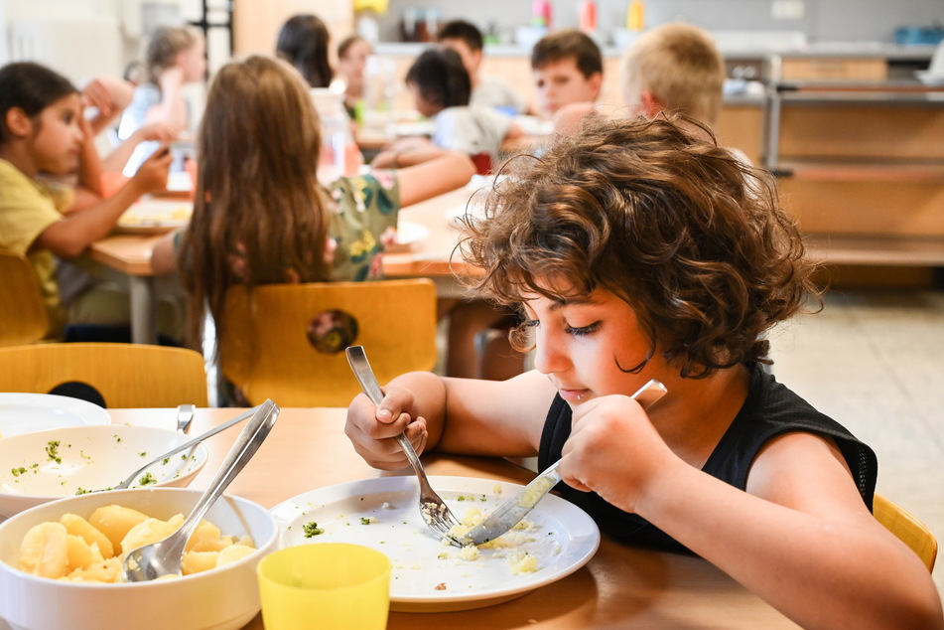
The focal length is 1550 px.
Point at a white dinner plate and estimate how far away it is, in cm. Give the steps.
Position in the image: (427, 552)
Endpoints: (275, 517), (588, 558)
Apparent size = sqrt((588 - 275)^2 + (558 - 517)^2) = 316 px
True size ≈ 24.1 cm
Distance = focal length * true size / apparent size = 1550 * 24.1 / 316 = 118.2 cm
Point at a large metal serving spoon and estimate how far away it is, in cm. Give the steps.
Position in the image: (226, 472)
Endpoints: (137, 581), (278, 406)
Apparent size = sqrt((278 - 137)^2 + (581 - 406)^2) = 225 px
True size ≈ 15.2 cm
Distance = focal length * true size / apparent size = 1550 * 15.2 / 225 = 104.7 cm
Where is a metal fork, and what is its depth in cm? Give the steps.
Position in the image: (428, 495)
Endpoints: (350, 346), (458, 545)
Apparent size = sqrt((458 - 350)^2 + (545 - 346)^2) = 226 px
True size ≈ 18.1 cm
Distance = focal length * true size / apparent size = 1550 * 18.1 / 226 = 124.1 cm
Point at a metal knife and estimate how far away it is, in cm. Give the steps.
Position in the image: (540, 486)
Endpoints: (463, 544), (663, 385)
Apparent size = sqrt((663 - 463)^2 + (544 - 385)^2) = 256 px
True size ≈ 19.2 cm
Distance = focal length * true size / apparent size = 1550 * 19.2 / 256 = 116.2 cm
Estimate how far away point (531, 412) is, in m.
1.42
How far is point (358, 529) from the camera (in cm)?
120.5
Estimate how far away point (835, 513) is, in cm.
108.4
